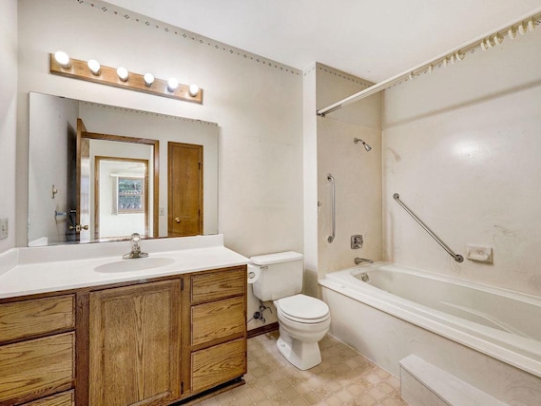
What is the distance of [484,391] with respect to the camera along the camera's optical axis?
1.30 m

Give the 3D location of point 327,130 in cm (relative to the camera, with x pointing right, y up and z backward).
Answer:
(55, 70, -236)

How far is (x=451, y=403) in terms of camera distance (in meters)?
1.26

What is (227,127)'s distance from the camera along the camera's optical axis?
2062 millimetres

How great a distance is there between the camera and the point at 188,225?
1903mm

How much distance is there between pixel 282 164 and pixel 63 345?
1.92 m

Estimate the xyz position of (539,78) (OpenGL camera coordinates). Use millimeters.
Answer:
(1876, 868, -1717)

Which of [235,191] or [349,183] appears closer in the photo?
[235,191]

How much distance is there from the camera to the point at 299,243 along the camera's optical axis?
8.06 ft

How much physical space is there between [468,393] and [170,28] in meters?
2.99

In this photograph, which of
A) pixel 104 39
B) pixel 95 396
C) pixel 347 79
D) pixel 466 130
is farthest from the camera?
pixel 347 79

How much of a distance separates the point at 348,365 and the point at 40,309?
191 centimetres

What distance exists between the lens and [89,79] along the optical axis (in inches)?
61.5

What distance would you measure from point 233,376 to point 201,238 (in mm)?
953

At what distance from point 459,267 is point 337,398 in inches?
60.0

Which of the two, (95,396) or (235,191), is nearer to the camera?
(95,396)

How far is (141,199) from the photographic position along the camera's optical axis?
1.77m

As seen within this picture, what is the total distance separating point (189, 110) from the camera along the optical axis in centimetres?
191

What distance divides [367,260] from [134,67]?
2.61 metres

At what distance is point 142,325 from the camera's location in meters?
1.26

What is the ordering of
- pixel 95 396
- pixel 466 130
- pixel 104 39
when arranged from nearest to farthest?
pixel 95 396, pixel 104 39, pixel 466 130

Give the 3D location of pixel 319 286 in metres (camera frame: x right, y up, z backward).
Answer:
(0.46, -0.78, -2.30)

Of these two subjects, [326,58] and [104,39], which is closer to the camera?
[104,39]
